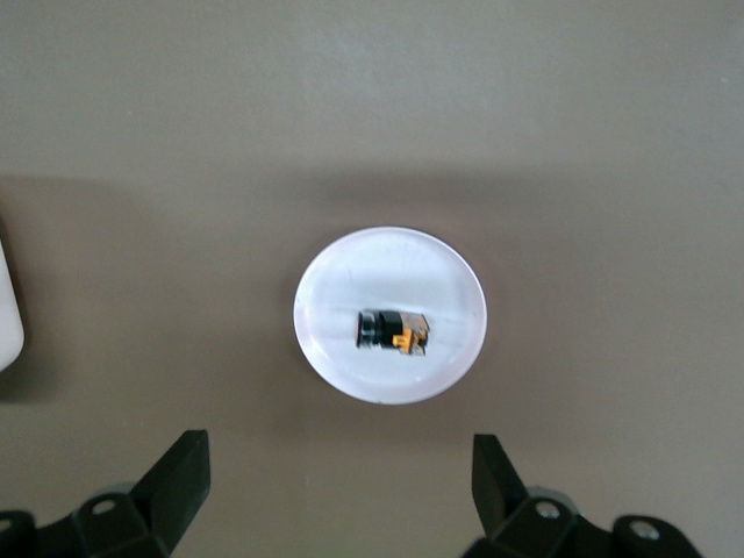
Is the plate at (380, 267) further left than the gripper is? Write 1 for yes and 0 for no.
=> 0
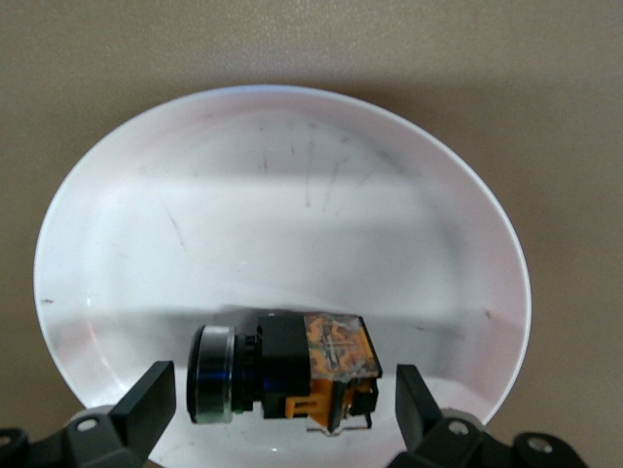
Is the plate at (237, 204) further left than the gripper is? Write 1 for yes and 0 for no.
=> 1
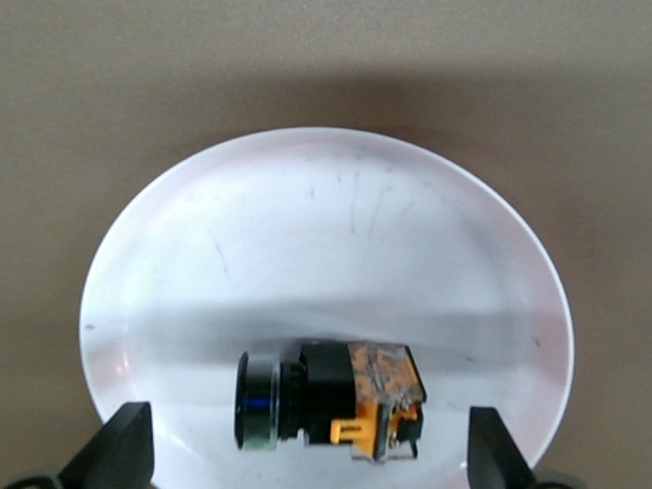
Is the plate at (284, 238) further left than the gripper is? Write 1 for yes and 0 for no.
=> 1
